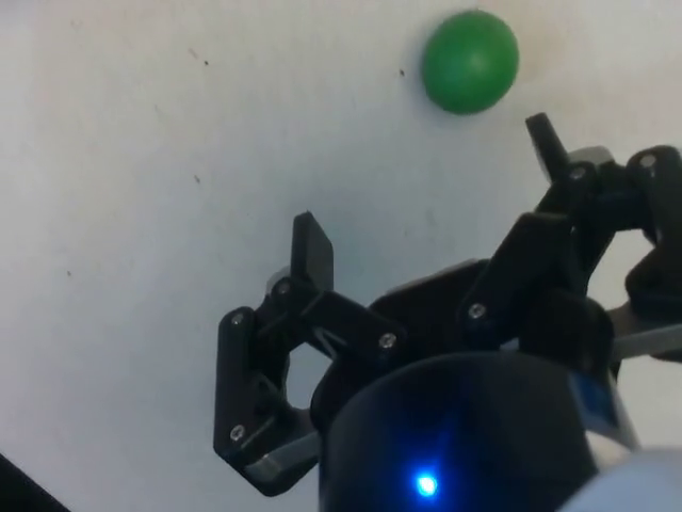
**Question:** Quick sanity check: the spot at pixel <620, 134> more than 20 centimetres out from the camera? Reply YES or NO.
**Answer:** YES

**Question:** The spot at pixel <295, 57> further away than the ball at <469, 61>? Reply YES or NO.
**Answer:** YES

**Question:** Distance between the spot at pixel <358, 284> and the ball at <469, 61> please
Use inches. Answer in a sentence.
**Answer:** Going straight from the spot at pixel <358, 284> to the ball at <469, 61> covers 6.6 inches.

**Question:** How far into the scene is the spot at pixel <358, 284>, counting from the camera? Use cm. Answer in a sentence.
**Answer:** The spot at pixel <358, 284> appears at a camera distance of 40.3 centimetres.

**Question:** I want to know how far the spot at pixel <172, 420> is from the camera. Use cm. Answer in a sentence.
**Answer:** In this image, the depth of the spot at pixel <172, 420> is roughly 49.6 centimetres.

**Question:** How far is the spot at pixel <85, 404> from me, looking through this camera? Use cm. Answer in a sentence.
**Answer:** The distance between the lens and the spot at pixel <85, 404> is 49.1 centimetres.

